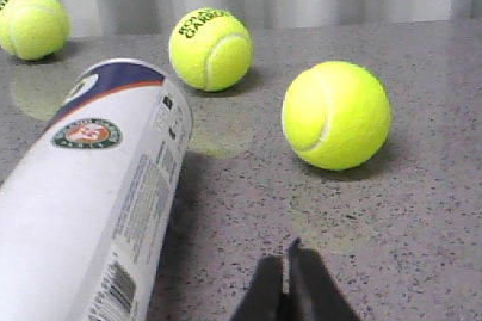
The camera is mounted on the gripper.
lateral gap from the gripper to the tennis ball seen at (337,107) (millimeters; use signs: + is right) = 28
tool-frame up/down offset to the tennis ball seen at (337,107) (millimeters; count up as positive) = -31
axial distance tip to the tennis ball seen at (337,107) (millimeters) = 220
